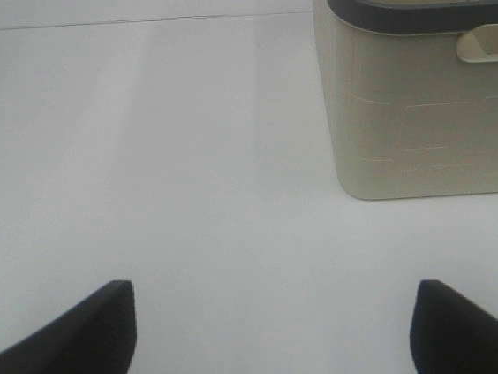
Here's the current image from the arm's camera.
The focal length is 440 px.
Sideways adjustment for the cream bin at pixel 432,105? right by 0.122 metres
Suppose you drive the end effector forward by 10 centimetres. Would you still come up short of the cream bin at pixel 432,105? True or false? true
